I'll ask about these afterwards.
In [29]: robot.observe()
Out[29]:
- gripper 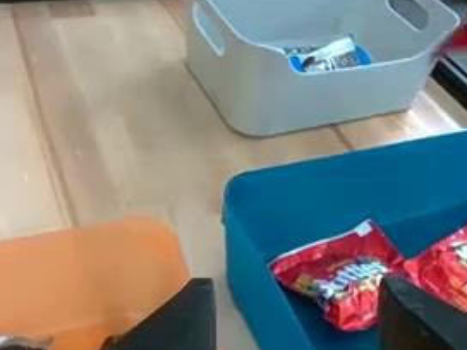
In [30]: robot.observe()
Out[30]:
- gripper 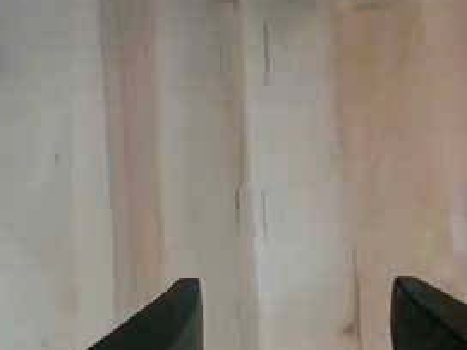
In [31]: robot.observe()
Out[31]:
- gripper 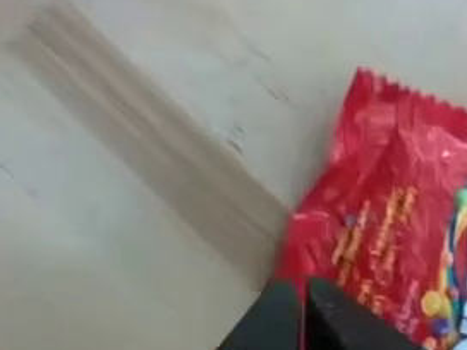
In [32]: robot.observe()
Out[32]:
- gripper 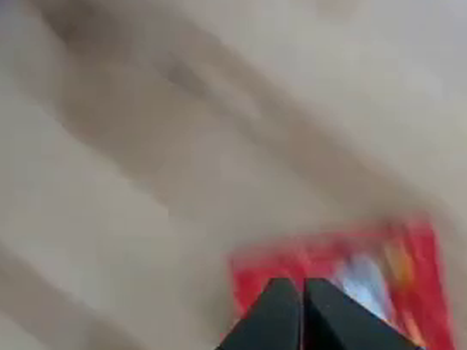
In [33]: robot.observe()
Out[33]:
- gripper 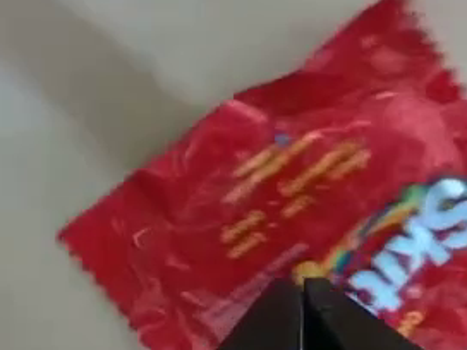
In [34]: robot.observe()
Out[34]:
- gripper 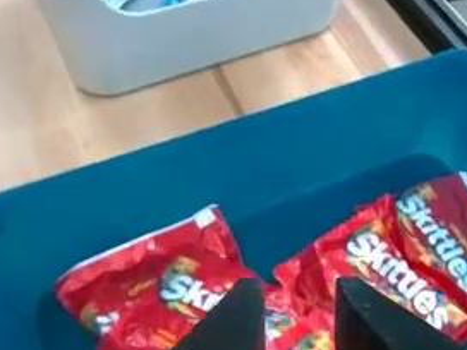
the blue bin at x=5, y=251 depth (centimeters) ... 23
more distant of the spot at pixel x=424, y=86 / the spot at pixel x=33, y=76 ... spot at pixel x=33, y=76
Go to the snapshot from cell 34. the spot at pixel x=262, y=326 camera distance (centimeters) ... 8
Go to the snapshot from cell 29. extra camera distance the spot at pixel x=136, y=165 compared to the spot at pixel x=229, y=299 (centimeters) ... 7
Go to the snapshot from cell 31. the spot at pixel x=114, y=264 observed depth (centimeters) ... 13
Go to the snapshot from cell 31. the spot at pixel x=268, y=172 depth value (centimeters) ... 14
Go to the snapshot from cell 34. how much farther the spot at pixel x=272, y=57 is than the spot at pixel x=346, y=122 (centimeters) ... 9
